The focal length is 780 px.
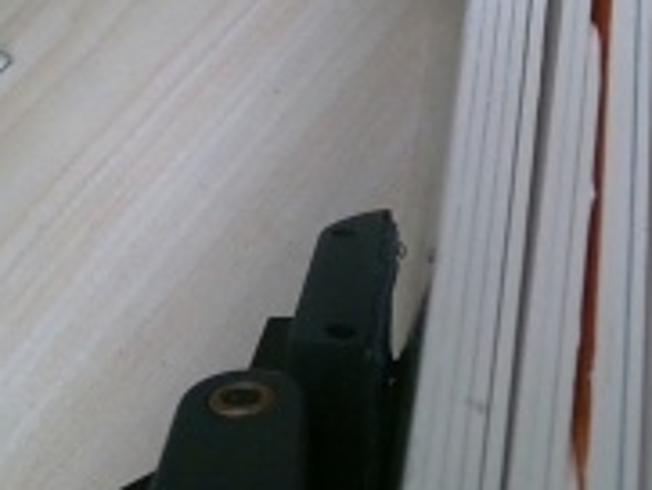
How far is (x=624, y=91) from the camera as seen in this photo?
7.9 centimetres

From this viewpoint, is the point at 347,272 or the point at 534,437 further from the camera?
the point at 347,272

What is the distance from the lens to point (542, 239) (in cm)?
7.4

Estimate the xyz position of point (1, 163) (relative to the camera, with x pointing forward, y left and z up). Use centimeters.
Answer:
(20.8, 8.1, 2.1)

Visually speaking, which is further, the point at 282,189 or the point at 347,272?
the point at 282,189

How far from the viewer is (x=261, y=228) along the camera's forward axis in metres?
0.20

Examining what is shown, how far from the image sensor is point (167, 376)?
18.5cm

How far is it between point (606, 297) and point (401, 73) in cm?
15.4

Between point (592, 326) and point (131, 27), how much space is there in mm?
185

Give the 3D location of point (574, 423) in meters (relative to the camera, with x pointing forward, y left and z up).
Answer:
(0.067, -0.022, -0.016)

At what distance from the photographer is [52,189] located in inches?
8.06

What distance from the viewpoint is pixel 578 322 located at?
71 mm

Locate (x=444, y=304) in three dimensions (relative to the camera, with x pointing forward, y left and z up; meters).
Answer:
(0.074, -0.011, -0.006)

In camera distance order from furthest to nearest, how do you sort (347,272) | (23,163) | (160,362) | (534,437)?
(23,163), (160,362), (347,272), (534,437)

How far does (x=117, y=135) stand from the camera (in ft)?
0.69

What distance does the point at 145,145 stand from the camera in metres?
0.21

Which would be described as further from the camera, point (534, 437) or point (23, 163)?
point (23, 163)

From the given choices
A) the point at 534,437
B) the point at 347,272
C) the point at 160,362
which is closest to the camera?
the point at 534,437

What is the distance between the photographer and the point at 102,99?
0.21 meters

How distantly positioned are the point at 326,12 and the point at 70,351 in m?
0.11

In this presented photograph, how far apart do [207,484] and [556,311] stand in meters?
0.03

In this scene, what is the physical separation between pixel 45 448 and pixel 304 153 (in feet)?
0.30

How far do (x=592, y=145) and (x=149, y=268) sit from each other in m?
0.14
